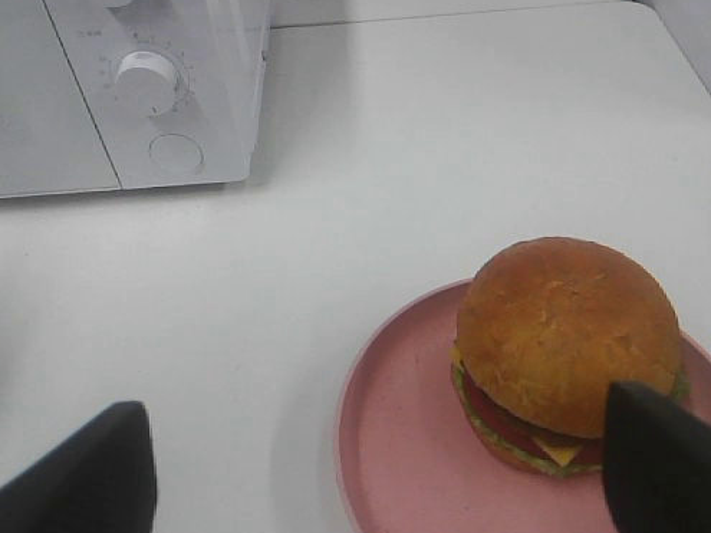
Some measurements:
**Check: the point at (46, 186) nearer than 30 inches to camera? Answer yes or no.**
Yes

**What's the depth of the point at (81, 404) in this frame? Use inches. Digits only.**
16.4

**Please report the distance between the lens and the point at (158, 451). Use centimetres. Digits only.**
39.3

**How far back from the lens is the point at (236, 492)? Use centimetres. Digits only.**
37.5

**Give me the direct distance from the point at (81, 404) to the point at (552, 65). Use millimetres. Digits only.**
461

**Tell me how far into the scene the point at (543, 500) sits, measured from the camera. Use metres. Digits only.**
0.355

